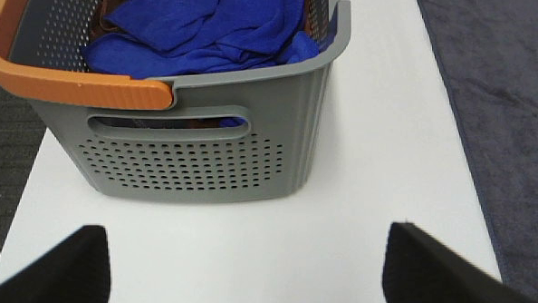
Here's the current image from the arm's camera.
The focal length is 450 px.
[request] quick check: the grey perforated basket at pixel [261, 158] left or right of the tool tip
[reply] right
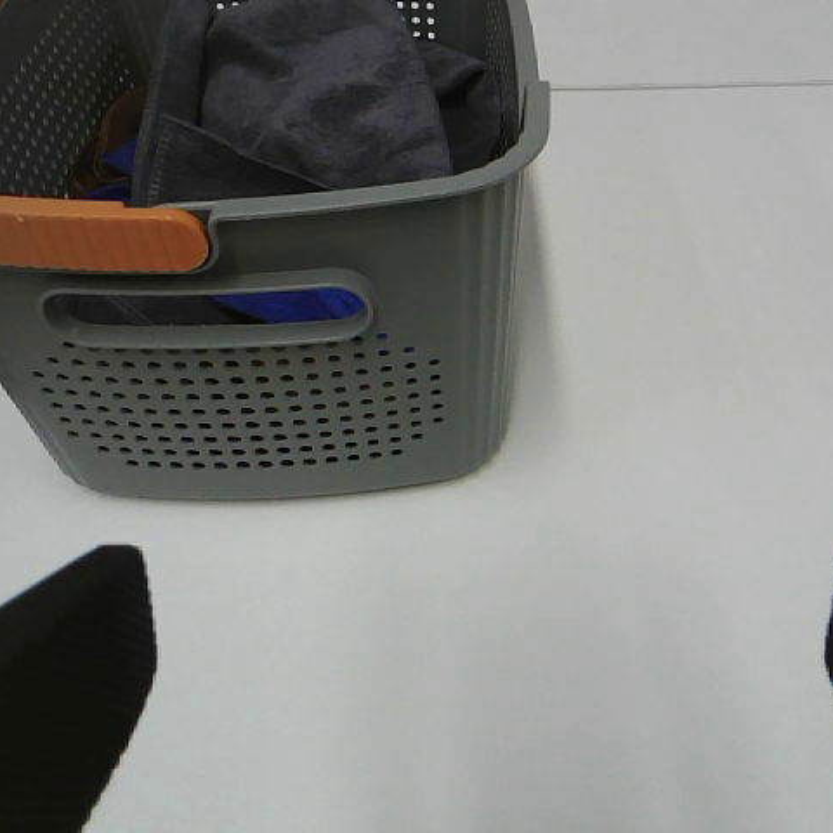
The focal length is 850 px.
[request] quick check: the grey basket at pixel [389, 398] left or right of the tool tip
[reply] left
